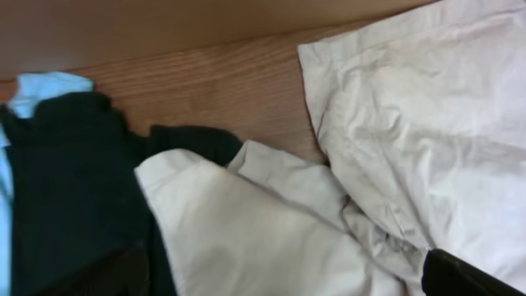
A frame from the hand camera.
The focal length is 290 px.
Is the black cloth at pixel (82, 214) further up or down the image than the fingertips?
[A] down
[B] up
[B] up

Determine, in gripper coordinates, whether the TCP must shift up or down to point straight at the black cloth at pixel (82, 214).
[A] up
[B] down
[B] down

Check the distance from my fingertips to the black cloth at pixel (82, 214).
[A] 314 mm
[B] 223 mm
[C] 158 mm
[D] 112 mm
[A] 314 mm

